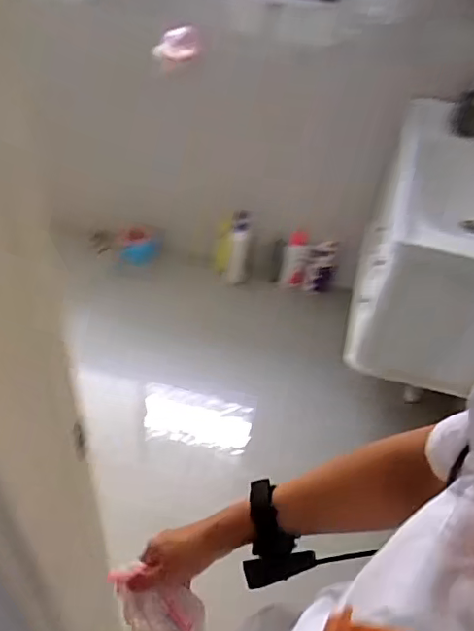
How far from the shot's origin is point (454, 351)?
1.570 m

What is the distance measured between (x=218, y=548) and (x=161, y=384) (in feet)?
7.411

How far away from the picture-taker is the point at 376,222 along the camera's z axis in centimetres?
196.3

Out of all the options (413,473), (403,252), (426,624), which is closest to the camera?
(426,624)

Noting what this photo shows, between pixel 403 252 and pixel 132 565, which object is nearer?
pixel 132 565

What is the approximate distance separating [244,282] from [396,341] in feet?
3.300

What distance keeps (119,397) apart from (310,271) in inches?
43.79

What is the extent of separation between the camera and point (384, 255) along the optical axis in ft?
5.516

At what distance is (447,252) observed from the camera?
1.362 metres

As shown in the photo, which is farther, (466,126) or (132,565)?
(466,126)

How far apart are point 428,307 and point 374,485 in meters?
1.065

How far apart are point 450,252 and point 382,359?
39.5 cm

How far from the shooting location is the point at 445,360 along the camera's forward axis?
159.6 centimetres

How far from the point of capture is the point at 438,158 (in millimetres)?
1873

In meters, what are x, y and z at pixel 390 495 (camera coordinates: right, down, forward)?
(0.144, 0.170, 0.503)

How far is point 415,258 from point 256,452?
131.1cm

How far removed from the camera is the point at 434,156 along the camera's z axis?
1868 millimetres

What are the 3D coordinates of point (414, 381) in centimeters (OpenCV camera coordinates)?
(53.0, 20.8, 166.1)

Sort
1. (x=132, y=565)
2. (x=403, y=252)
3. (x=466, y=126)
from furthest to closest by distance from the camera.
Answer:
1. (x=466, y=126)
2. (x=403, y=252)
3. (x=132, y=565)

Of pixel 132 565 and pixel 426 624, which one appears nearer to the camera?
pixel 426 624

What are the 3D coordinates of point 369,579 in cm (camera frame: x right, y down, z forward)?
(6.9, 13.6, 27.1)

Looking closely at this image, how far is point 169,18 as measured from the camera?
2.055 meters

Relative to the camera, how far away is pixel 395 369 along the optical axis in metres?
1.647
